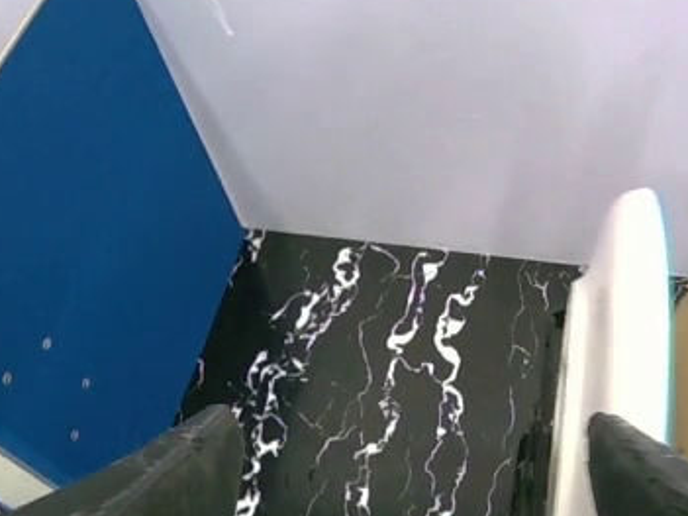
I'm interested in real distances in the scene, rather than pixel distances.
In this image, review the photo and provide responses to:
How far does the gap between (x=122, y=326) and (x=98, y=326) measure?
0.029 metres

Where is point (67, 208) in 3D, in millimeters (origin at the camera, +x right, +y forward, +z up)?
(-164, 481, 28)

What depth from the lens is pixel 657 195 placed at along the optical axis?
1.861ft

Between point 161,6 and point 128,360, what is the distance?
0.243 meters

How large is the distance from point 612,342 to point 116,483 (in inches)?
5.49

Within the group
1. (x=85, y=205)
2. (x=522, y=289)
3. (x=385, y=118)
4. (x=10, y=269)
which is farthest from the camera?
(x=522, y=289)

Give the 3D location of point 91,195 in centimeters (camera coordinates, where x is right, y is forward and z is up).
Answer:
(-15.7, 50.4, 3.8)

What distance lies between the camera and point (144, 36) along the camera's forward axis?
0.547m

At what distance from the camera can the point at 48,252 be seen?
0.467 meters

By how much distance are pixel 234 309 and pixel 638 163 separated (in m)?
0.364

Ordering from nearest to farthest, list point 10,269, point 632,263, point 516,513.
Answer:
point 632,263 → point 10,269 → point 516,513

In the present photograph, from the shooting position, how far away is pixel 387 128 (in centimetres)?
58.2

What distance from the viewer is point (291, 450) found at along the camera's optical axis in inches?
23.89

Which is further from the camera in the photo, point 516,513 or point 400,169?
point 400,169

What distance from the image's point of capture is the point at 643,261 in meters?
0.206

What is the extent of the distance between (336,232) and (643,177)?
0.282m

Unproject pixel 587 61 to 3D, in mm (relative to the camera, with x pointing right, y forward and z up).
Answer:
(155, 485, 125)

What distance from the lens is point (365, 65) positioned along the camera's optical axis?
0.536 m

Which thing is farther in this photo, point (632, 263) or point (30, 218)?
point (30, 218)

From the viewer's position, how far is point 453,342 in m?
0.639

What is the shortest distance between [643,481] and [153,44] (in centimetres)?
51.8

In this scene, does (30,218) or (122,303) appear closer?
(30,218)

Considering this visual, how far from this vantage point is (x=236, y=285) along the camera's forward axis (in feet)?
2.326
